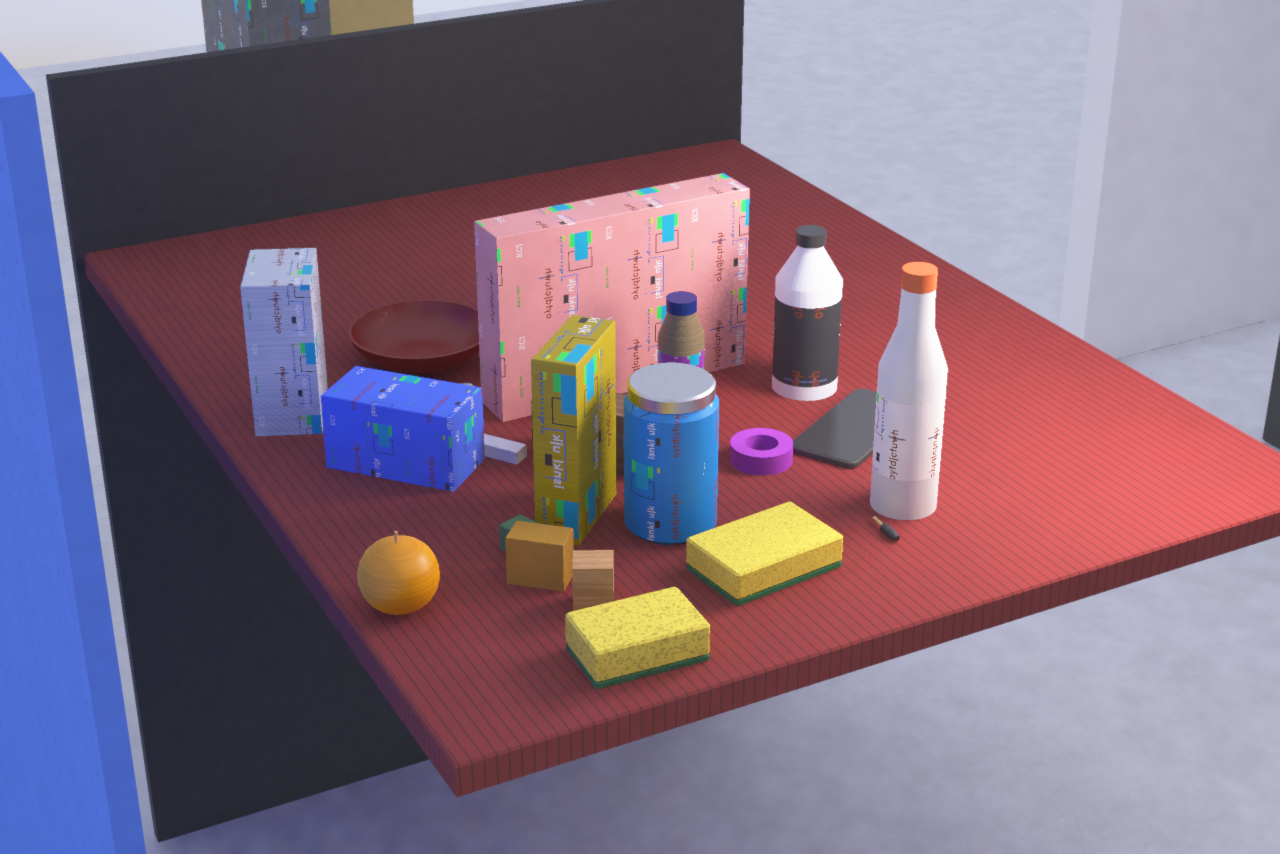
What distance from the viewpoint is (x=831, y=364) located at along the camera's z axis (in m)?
1.957

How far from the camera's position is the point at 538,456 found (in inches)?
66.28

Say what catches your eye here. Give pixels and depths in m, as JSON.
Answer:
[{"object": "block", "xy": [592, 578], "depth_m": 1.596}, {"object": "sponge", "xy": [637, 637], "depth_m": 1.521}]

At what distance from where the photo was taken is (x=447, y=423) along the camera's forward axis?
69.51 inches

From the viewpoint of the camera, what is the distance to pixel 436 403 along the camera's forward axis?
1.788m

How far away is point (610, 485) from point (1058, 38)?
15.764ft

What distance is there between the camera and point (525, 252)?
6.082 ft

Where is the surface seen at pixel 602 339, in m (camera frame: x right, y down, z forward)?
(-0.032, -0.075, 1.687)

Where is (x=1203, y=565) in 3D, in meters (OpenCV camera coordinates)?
(0.968, 0.238, 3.358)

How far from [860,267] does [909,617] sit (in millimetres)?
746

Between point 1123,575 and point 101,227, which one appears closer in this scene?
point 1123,575

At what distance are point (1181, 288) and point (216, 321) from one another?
2530mm

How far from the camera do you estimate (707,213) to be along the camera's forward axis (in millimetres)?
1939

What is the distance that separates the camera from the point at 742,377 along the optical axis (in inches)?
79.21

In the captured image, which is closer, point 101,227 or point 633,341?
point 633,341

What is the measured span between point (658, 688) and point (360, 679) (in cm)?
130.8

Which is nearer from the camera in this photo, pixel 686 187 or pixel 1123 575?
pixel 1123 575

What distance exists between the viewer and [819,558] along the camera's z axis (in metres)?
1.659
